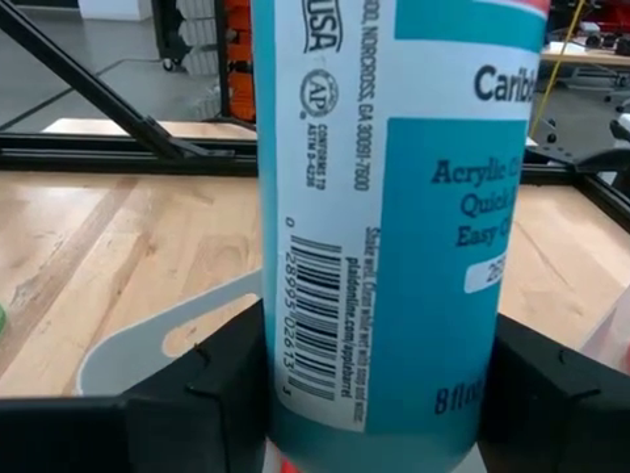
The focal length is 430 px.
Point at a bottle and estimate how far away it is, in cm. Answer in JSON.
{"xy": [395, 80], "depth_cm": 5.6}
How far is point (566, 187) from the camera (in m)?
0.528
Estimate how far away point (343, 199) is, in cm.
6.2
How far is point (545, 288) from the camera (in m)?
0.360
